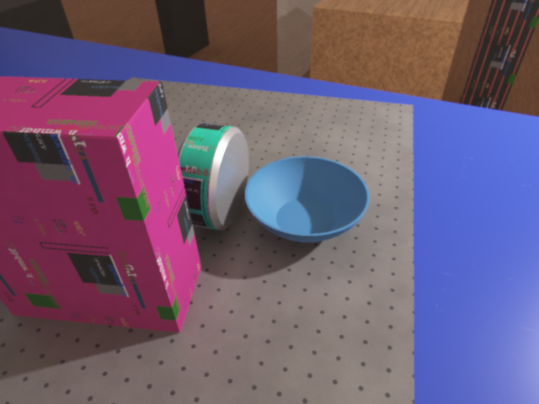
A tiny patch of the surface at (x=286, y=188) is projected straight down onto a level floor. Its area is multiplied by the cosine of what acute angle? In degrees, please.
45°
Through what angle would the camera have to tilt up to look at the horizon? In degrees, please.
41°
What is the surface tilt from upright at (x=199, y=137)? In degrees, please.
80°
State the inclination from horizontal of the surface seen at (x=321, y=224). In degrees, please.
0°
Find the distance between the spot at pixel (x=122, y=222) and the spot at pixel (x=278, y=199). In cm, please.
17.7 cm
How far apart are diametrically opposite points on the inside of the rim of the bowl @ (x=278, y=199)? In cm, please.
9.8 cm
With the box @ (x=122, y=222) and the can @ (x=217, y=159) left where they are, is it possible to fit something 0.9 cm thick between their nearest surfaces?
yes
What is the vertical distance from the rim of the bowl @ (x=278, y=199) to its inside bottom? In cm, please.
3.0 cm
